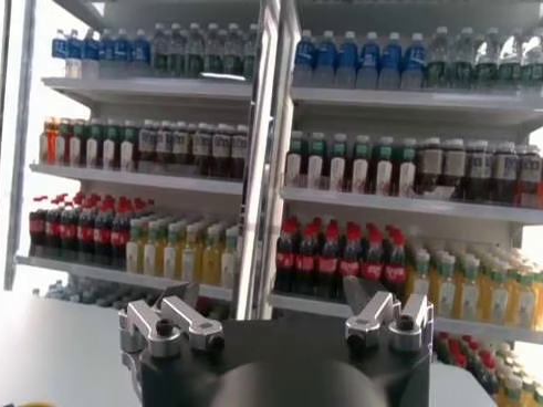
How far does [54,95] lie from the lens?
2.07 m

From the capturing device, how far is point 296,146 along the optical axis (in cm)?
124.4

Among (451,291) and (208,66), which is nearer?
(451,291)

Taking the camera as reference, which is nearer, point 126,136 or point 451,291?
point 451,291

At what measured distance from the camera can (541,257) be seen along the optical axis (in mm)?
1329

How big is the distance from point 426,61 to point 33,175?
2136 millimetres

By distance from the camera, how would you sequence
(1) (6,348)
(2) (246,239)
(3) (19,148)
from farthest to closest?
(3) (19,148) → (2) (246,239) → (1) (6,348)

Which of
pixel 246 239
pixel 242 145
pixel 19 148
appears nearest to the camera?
pixel 246 239

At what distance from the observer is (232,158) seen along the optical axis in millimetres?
1303

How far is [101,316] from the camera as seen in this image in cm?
71.1

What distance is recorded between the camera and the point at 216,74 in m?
1.32

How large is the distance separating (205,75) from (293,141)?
41.3 centimetres

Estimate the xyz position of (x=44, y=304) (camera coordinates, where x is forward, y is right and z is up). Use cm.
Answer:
(74.7, -47.3, -21.1)

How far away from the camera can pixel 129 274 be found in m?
1.29

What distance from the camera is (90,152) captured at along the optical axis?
1.38 meters

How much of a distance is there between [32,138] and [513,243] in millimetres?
2500

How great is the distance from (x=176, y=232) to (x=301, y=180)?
1.567ft

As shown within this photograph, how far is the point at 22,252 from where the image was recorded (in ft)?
4.62

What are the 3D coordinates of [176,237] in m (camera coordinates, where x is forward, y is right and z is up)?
(1.296, -0.339, -0.120)

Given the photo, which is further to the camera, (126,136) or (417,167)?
(126,136)

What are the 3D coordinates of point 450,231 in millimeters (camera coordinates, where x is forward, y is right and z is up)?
(1456, 707, -112)

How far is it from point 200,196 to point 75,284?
64.1 cm

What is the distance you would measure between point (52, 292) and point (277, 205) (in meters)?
0.99
